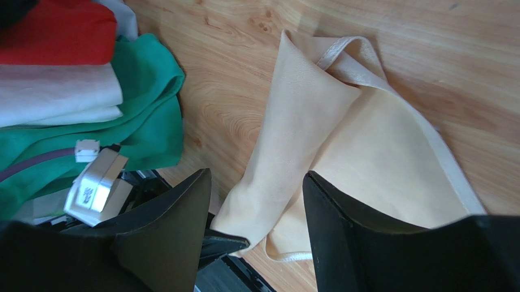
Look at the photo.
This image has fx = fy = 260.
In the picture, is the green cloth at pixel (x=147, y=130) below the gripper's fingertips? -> no
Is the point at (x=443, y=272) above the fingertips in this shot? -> no
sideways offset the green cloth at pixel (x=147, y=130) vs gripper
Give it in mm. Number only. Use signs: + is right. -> -131
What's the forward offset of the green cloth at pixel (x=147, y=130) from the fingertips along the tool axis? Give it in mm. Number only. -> 131
